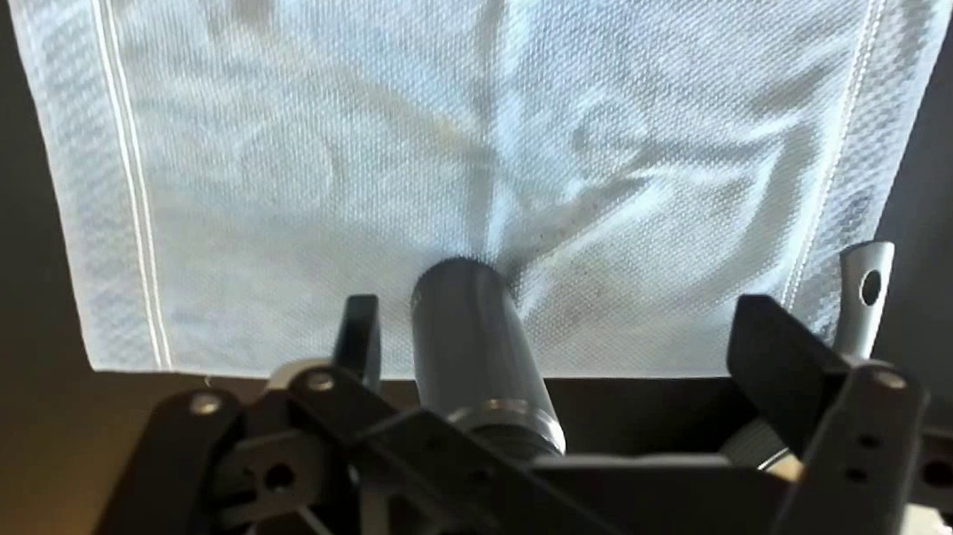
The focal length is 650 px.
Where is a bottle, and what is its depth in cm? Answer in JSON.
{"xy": [470, 341], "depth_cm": 43.6}
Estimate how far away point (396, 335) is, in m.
0.568
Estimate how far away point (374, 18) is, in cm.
45.5
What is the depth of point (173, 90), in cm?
46.4
